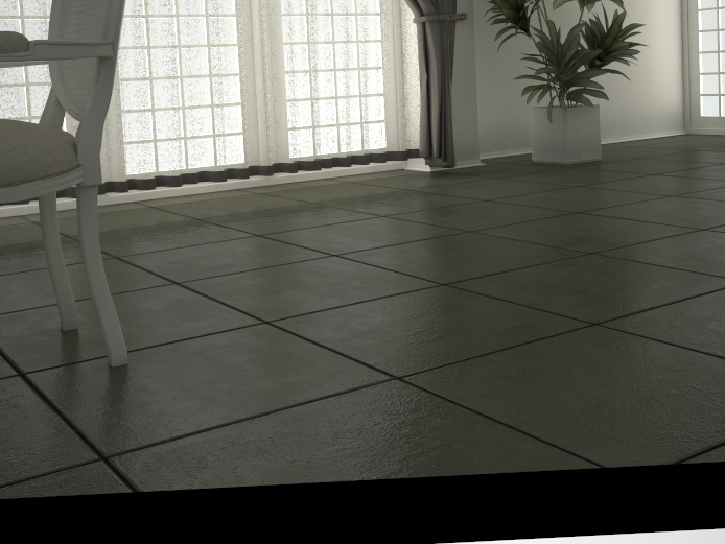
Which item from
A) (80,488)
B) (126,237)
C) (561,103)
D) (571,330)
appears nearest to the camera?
(80,488)

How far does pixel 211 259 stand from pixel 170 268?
17cm

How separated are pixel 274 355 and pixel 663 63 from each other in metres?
6.00

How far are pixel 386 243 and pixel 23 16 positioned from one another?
218cm

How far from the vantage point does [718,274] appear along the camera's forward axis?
2699 mm

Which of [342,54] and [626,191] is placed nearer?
[626,191]

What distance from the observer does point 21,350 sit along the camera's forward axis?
90.4 inches

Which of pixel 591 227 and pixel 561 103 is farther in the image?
pixel 561 103

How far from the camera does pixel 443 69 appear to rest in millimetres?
5231

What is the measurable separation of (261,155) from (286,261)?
192 centimetres

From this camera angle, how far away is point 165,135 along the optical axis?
4666 mm

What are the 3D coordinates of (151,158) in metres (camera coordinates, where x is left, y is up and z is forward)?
(1.06, 0.57, 4.62)

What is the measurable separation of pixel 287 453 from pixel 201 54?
11.6ft

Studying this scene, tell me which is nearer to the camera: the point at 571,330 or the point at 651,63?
the point at 571,330

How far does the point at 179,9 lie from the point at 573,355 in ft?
10.9

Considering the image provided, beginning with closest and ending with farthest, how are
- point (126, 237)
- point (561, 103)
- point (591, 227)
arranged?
1. point (591, 227)
2. point (126, 237)
3. point (561, 103)

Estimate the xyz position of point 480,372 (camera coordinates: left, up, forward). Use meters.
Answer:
(-0.24, -0.21, 1.96)

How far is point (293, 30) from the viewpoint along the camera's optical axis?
5033 millimetres

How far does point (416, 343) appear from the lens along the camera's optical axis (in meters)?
2.19

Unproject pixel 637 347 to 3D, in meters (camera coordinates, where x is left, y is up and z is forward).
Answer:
(-0.61, -0.16, 2.07)

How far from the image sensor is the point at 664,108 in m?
7.30

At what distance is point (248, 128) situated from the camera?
498 centimetres

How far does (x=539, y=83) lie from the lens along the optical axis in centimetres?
652
